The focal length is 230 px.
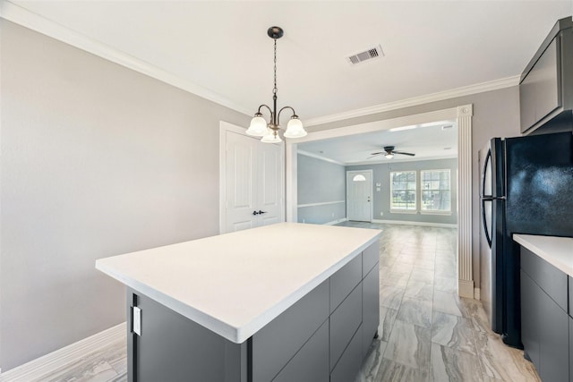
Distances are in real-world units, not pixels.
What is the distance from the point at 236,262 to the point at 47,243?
1551 millimetres

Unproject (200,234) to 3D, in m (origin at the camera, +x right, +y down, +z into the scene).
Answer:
(-1.01, 0.51, 2.72)

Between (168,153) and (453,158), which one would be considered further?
(453,158)

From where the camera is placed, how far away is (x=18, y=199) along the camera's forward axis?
155 cm

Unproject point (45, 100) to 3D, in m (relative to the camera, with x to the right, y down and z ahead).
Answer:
(-1.72, -0.64, 1.67)

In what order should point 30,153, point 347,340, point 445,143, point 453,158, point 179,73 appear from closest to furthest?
point 347,340 → point 30,153 → point 179,73 → point 445,143 → point 453,158

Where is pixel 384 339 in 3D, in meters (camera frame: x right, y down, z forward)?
(0.82, 1.25, 1.96)

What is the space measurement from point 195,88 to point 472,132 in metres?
3.21

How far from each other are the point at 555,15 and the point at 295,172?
127 inches

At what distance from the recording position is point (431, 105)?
2.92 metres

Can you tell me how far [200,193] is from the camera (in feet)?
8.92

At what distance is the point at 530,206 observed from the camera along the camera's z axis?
68.6 inches

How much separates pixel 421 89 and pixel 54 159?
11.7 feet

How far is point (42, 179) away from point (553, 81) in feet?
12.3

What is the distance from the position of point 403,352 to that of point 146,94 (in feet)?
10.3

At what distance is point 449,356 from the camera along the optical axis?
175 centimetres

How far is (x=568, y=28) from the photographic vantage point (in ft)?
5.22

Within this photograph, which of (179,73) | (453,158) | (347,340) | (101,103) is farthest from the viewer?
(453,158)

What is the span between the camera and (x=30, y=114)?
161 cm

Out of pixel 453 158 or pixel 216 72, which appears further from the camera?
pixel 453 158

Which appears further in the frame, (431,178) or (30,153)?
(431,178)

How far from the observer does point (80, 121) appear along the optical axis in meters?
1.82

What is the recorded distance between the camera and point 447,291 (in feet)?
9.43
